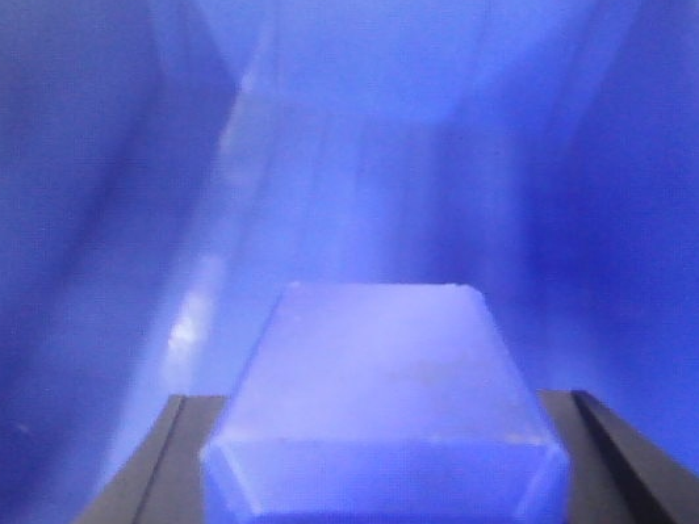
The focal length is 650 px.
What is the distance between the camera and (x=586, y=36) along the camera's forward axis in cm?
43.0

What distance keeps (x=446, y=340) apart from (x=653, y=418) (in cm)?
25.6

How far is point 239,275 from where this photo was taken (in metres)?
0.394

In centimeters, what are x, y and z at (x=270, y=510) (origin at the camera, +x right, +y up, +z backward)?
(-0.8, -2.5, -6.7)

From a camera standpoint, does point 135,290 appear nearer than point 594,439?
No

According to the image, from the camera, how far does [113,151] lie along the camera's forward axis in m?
0.420

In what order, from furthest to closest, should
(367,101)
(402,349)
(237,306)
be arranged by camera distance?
1. (367,101)
2. (237,306)
3. (402,349)

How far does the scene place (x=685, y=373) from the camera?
0.935 feet

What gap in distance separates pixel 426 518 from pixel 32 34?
0.324m

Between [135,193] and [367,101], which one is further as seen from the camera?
[367,101]

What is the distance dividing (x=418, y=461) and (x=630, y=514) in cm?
3.1

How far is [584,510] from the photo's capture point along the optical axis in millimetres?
80

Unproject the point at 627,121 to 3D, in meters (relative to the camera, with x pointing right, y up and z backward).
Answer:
(0.168, 0.085, -0.391)

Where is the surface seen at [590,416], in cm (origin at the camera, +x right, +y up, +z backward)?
(3.7, -2.4, -9.9)

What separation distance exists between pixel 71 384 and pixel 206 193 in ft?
0.486

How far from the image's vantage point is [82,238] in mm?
392

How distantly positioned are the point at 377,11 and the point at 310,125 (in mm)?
93

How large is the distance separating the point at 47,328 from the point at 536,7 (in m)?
0.353

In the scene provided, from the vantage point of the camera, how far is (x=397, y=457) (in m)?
0.071

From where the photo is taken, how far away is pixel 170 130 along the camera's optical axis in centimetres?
46.3

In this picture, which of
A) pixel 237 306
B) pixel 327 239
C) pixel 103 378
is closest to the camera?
pixel 103 378

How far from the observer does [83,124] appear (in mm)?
378

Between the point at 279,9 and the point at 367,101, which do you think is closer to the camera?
the point at 279,9
